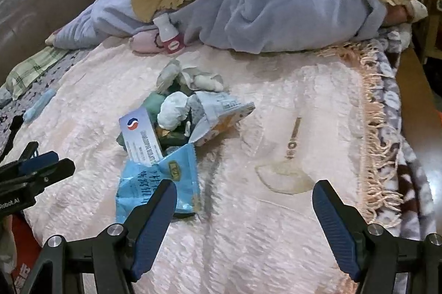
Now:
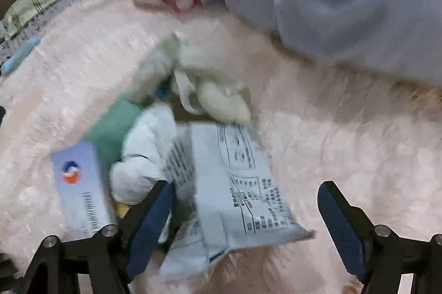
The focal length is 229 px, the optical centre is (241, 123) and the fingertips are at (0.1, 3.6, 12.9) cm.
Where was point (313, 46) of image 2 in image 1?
[248, 46]
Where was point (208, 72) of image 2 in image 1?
[198, 70]
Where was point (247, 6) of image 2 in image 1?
[213, 37]
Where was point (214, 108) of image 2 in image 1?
[204, 85]
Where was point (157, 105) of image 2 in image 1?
[173, 93]
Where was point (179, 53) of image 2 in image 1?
[180, 65]
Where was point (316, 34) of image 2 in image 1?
[247, 39]
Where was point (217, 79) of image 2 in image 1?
[203, 73]
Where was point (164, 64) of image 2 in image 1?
[175, 68]
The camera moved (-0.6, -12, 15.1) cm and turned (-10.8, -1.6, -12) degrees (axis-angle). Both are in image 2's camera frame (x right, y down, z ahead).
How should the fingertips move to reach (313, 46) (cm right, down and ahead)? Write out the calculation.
Same point in image 1: (248, 46)
Lens distortion: small
With the camera's turn undone = (248, 46) rotated by (10.8, 1.6, 12) degrees = (277, -2)
Parallax in y = -2 - 46 = -48 px
Pixels from centre = -2 - 123 = -125 px
Depth = (focal length · move down - pixels from centre · move ahead) / parallax = (229 · (-12) - (-125) · 15.1) / (-48) = (-2748 - (-1887.5)) / (-48) = -860.5 / (-48) = 17.9 cm
Right of the camera ≈ 6.1 cm
Down from the camera ≈ -6.5 cm
Offset = (right, down, depth) - fingertips = (6.1, -6.5, 17.9) - (0.1, 3.6, 12.9) = (6.0, -10.1, 5.0) cm
Is that point where the fingertips would close? no
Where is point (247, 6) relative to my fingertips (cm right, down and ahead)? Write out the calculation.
Same point in image 1: (213, 37)
Lens distortion: too large to triangulate
Depth by eye ≈ 25.3 cm
Right of the camera ≈ 0.8 cm
Down from the camera ≈ -14.3 cm
Offset = (right, down, depth) - fingertips = (0.8, -14.3, 25.3) - (0.1, 3.6, 12.9) = (0.7, -17.9, 12.4) cm
Is that point where the fingertips would close? no
